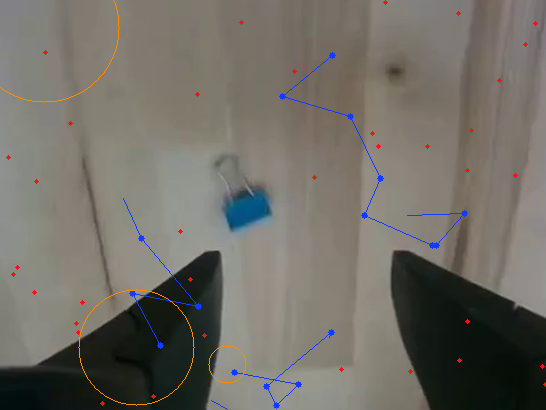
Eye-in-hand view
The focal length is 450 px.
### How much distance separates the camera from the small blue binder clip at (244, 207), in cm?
15.6

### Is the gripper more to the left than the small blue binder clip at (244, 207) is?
no

